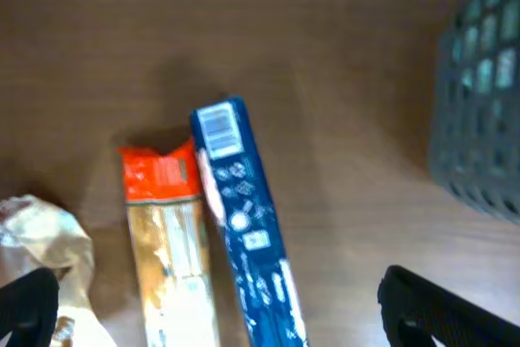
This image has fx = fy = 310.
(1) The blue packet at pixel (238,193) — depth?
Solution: 28 cm or so.
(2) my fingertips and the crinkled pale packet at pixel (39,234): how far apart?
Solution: The crinkled pale packet at pixel (39,234) is 31 cm away.
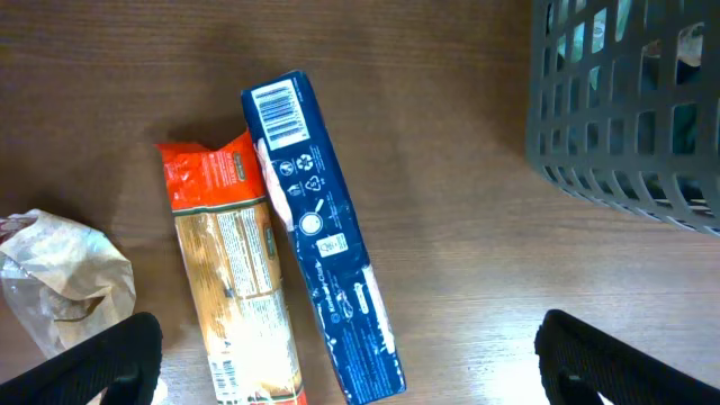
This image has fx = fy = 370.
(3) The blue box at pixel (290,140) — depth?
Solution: 27 cm or so.
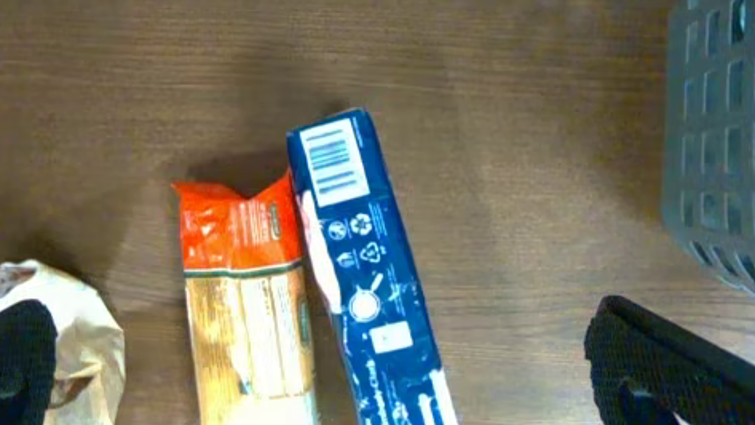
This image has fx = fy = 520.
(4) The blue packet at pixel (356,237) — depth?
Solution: 30 cm or so.
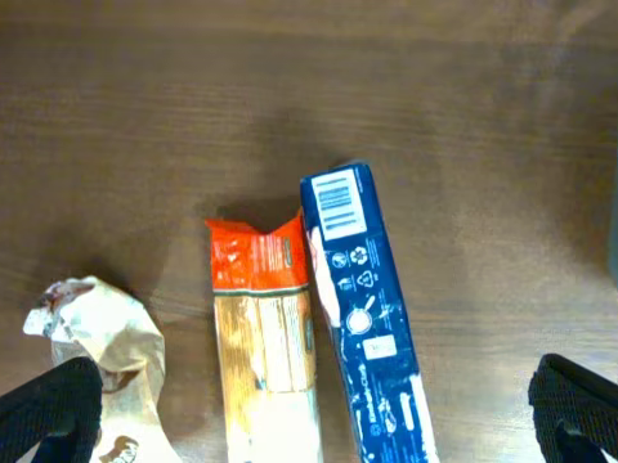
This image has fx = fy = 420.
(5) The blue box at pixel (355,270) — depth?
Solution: 30 cm or so.
